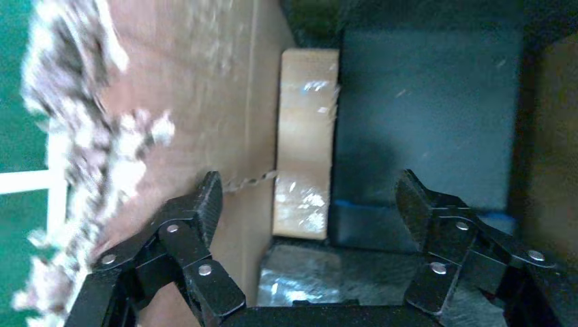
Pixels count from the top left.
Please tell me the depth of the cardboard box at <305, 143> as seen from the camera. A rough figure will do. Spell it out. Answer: Thirty centimetres
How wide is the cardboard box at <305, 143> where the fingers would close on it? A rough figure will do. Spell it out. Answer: Six centimetres
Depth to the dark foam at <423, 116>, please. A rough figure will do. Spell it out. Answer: Thirty centimetres
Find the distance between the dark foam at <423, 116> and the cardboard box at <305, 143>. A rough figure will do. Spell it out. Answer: Thirteen centimetres
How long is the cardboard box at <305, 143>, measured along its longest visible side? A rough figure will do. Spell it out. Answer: Nineteen centimetres
